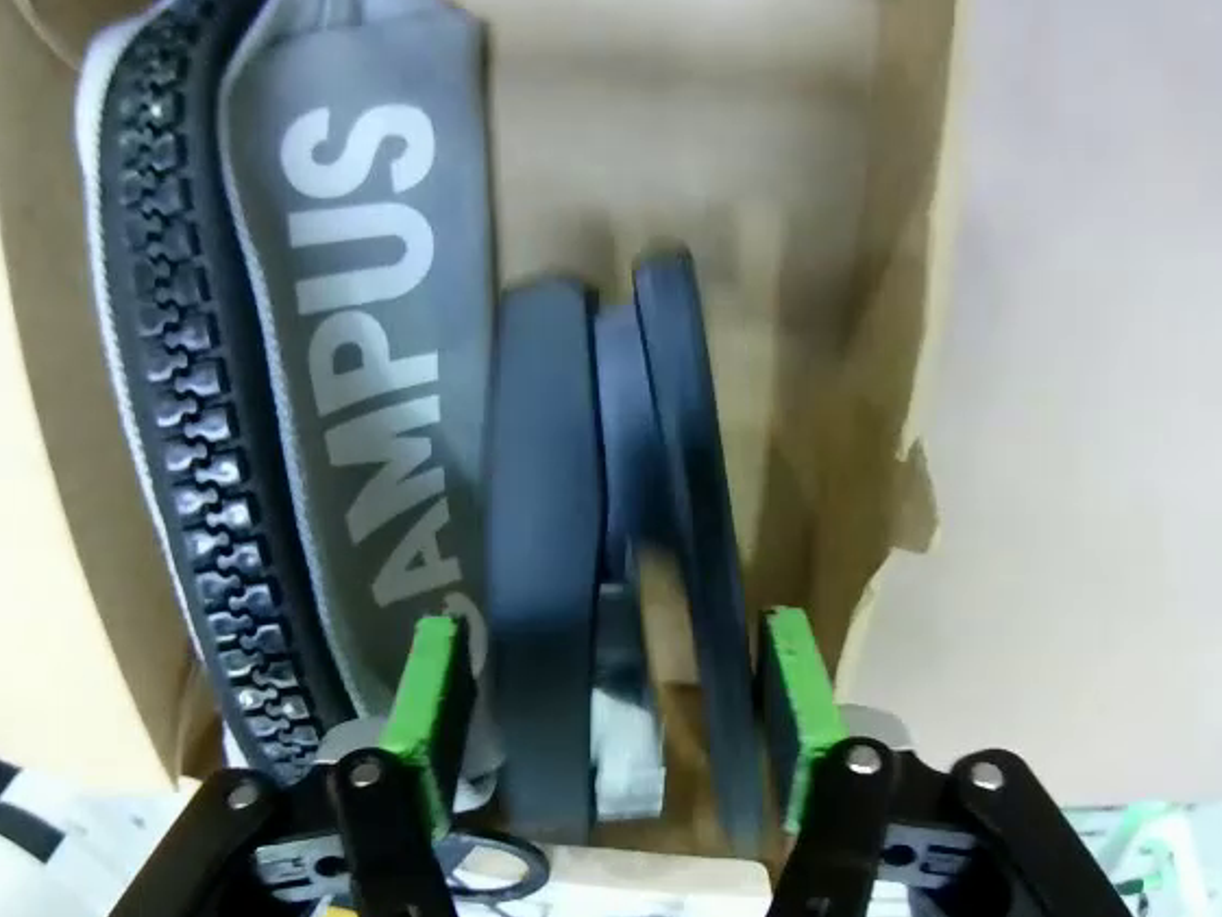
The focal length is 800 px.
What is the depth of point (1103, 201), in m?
0.173
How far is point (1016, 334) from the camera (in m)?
0.195
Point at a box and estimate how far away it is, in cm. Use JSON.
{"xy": [915, 251], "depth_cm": 13.1}
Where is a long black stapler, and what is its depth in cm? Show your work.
Pixel: (539, 532)
Opposite edges: (488, 571), (737, 550)
Size in the image = √((737 - 488)² + (571 - 550)²) = 250 px
Actual size ≈ 5.0 cm
Depth = focal length × actual size / size in the image = 800 × 5.0 / 250 = 16.0 cm
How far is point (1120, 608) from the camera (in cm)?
22.7
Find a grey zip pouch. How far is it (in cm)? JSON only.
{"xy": [345, 251], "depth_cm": 16.6}
